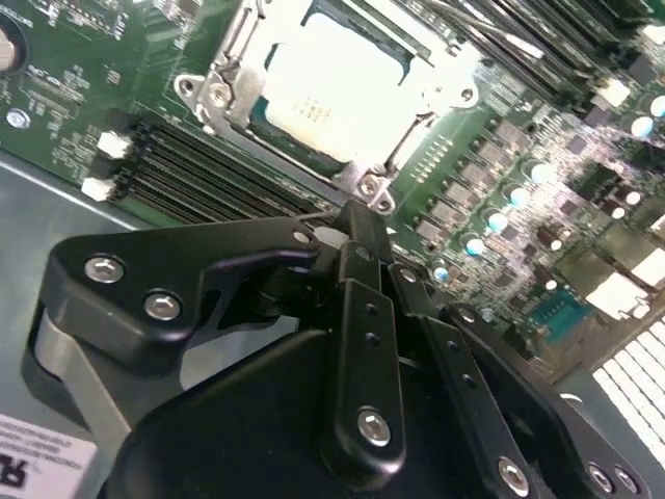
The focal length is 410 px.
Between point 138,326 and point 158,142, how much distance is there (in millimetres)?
125

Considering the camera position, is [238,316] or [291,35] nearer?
[238,316]

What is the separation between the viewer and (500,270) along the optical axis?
20.6 cm

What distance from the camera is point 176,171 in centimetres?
17.5

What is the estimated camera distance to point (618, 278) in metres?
0.174

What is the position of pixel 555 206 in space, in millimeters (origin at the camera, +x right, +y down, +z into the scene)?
(104, -19, 189)

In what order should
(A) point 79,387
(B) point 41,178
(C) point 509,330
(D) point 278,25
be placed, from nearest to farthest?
1. (A) point 79,387
2. (D) point 278,25
3. (B) point 41,178
4. (C) point 509,330

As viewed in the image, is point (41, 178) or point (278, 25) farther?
point (41, 178)

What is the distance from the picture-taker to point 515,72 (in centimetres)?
15.9

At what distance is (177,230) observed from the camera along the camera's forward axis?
8.9 cm

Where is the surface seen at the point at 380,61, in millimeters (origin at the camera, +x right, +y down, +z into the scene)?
(18, -68, 150)

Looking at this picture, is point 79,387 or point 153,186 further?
point 153,186

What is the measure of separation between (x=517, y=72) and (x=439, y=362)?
0.420 ft

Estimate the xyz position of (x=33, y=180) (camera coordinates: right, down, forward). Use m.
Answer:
(-0.125, -0.028, 0.172)

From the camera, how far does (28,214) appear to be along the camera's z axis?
0.156m

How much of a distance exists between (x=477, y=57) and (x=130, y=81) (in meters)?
0.136

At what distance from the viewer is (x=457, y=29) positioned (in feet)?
0.501

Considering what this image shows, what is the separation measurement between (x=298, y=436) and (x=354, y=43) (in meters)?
0.133

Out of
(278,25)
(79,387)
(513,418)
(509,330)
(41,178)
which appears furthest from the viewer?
(509,330)

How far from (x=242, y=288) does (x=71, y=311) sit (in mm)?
44

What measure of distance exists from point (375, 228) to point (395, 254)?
0.188 ft

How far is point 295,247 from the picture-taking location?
0.345 feet

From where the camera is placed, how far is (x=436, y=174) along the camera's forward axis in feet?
0.593
